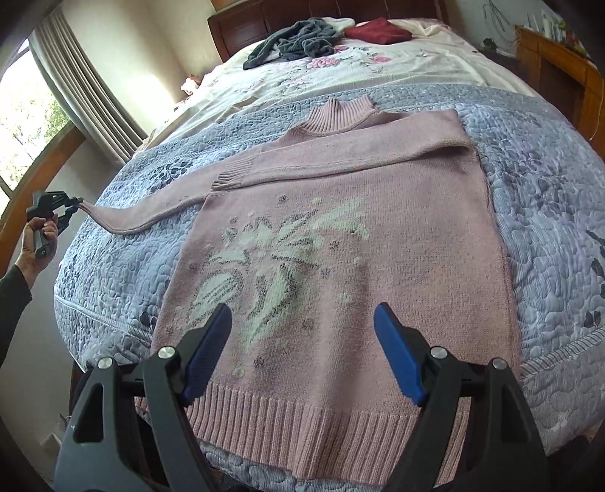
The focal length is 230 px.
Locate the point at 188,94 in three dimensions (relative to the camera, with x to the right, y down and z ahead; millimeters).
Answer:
(-1002, -1355, 1526)

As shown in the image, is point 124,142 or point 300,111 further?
point 124,142

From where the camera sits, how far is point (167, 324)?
0.881 ft

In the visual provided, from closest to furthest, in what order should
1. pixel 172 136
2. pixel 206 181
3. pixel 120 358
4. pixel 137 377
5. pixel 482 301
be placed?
pixel 137 377, pixel 482 301, pixel 120 358, pixel 206 181, pixel 172 136

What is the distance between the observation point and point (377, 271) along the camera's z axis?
0.223 meters

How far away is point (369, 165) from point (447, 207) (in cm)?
13.3

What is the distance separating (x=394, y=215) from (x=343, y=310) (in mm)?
121

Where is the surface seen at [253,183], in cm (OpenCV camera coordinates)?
(-8.9, -11.7, 40.0)

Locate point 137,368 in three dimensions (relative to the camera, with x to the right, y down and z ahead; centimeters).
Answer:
(-6.2, 4.5, 6.2)

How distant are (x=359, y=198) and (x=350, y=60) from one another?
2.616 feet

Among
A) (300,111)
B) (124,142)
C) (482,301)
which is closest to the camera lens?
(482,301)

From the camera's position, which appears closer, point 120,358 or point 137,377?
point 137,377

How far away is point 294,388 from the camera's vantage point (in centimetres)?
18.9

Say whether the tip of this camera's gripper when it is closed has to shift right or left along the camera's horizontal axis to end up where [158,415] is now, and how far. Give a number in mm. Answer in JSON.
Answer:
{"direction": "left", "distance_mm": 42}

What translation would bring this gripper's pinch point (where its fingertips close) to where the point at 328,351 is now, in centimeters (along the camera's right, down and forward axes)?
(2.2, 5.7, 6.8)

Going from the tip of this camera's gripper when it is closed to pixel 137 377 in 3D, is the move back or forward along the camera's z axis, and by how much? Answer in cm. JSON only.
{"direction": "back", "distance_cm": 7.1}

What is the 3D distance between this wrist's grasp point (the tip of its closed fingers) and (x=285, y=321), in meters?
0.105

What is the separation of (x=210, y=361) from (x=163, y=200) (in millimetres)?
515

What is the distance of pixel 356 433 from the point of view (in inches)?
5.89

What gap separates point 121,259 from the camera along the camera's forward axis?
1.280ft

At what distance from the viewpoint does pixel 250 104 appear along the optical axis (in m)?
0.699

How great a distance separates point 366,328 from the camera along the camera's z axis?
19.9 centimetres

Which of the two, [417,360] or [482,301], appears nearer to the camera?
[417,360]

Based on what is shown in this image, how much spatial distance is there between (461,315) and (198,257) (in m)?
0.336

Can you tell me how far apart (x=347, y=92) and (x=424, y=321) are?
23.56 inches

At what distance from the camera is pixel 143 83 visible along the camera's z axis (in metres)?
1.181

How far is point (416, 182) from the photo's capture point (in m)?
0.263
